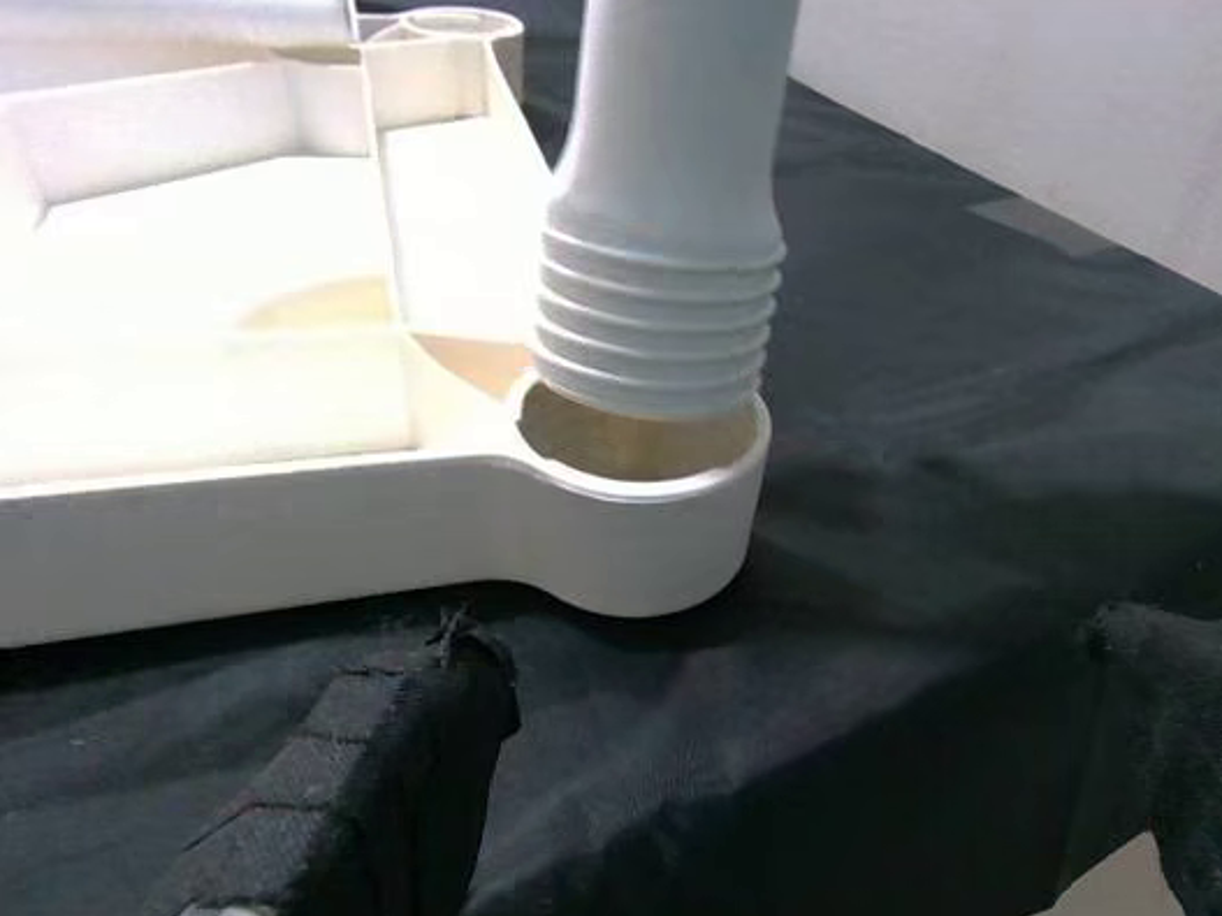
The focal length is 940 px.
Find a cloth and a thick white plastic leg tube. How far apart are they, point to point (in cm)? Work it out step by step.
Cloth: pixel (770, 798), depth ≈ 16.9 cm
Thick white plastic leg tube: pixel (662, 242), depth ≈ 15.1 cm
Difference in the image plane ≈ 9.6 cm
Depth difference = 16.9 - 15.1 = 1.8 cm
Straight-line distance = sqrt(difference in the image plane^2 + depth difference^2) = sqrt(9.6^2 + 1.8^2) = 9.8 cm
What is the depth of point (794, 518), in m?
0.22
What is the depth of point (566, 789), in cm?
15.9
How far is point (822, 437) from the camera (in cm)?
24.9
